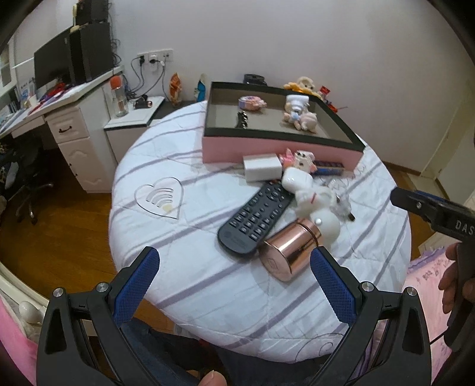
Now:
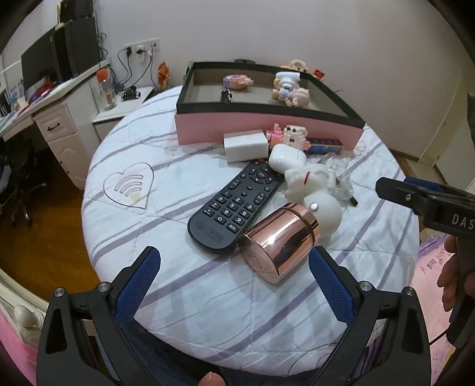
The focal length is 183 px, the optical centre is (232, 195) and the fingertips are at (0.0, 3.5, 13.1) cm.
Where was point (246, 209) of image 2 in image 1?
[264, 222]
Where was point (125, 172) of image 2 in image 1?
[156, 184]
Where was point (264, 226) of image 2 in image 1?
[279, 236]
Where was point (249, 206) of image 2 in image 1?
[266, 220]
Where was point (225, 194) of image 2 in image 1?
[247, 209]
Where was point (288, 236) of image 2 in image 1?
[298, 244]
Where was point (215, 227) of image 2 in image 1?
[239, 236]
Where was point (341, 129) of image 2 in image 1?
[343, 153]
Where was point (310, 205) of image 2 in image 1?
[315, 220]
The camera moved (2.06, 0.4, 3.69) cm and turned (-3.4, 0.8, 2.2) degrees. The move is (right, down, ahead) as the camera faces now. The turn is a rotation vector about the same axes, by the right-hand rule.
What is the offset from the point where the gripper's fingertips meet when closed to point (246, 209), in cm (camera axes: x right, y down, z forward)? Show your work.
Same point in image 1: (264, 222)
Lens distortion: small
With the camera's turn undone = (264, 222) rotated by (3.4, -0.8, -2.2) degrees = (262, 210)
Shift in x = 262 − 246 = 16 px
Pixels from centre = 262 − 232 = 30 px
Depth = (focal length × move right − pixels from centre × move ahead) ÷ shift = (183 × 2.06 − 30 × 3.69) ÷ 16 = (376.98 − 110.7) ÷ 16 = 266.28 ÷ 16 = 16.6 cm
Right of the camera = (x − centre x) × depth ÷ focal length = (246 − 232) × 16.6 ÷ 183 = 1.3 cm
Down from the camera = (y − centre y) × depth ÷ focal length = (209 − 195) × 16.6 ÷ 183 = 1.3 cm
From the fingertips = (right, down, depth) − fingertips = (1.3, 1.3, 16.6) − (0.0, 3.5, 13.1) = (1.3, -2.2, 3.5) cm
Would the fingertips close on that exact spot? no
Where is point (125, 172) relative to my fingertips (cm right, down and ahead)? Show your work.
Same point in image 1: (156, 184)
Lens distortion: too large to triangulate
Depth by eye ≈ 19.0 cm
Right of the camera ≈ -12.7 cm
Down from the camera ≈ -2.8 cm
From the fingertips = (right, down, depth) − fingertips = (-12.7, -2.8, 19.0) − (0.0, 3.5, 13.1) = (-12.7, -6.3, 5.9) cm
Would the fingertips close on that exact spot? no
